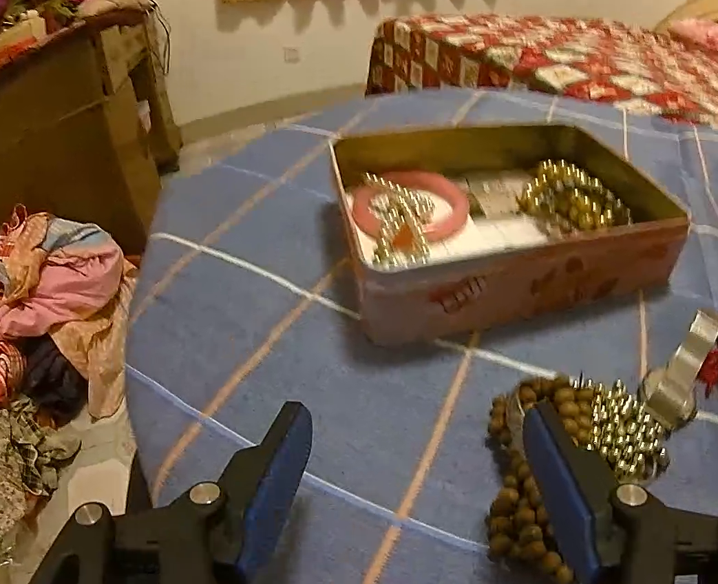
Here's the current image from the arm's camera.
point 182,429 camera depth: 164 millimetres
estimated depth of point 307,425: 116 millimetres
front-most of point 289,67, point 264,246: point 264,246
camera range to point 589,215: 252 millimetres
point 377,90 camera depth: 1431 millimetres
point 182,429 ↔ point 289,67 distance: 2254 millimetres
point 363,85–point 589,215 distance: 2253 millimetres
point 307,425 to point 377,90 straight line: 1528 millimetres
